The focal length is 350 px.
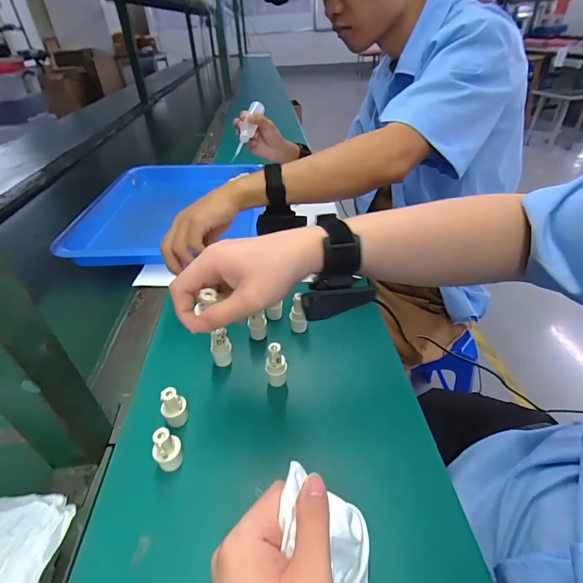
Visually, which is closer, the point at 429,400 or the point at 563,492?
the point at 563,492

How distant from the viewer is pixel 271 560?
0.198 m

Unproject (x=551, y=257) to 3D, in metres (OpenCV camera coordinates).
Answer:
(0.210, -0.028, 0.281)

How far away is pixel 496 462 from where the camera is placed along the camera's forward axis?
40.1cm

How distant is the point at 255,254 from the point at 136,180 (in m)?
0.714

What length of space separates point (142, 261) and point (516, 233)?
0.516 metres

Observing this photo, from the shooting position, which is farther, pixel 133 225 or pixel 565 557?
pixel 133 225

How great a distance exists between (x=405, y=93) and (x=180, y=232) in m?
0.360

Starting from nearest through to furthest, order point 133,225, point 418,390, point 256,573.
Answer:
point 256,573 → point 133,225 → point 418,390

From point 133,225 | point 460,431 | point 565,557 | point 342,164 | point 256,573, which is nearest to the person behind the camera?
point 256,573

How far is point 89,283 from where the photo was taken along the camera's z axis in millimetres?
620

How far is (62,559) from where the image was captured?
26.2cm

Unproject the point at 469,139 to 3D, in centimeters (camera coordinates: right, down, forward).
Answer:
(25.4, -21.7, 49.7)

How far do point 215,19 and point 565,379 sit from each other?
2279mm

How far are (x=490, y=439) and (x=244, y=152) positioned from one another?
0.766 meters

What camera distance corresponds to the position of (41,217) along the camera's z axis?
1.081m

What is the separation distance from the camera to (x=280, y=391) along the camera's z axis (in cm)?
39.7

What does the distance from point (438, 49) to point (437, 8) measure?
0.455 ft

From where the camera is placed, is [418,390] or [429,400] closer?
[429,400]

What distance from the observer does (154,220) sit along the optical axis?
0.876m

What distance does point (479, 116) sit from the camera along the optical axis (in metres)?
0.495

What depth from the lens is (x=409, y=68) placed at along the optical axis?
0.574 metres

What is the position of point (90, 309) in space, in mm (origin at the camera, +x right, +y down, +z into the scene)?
(-354, 31, 610)
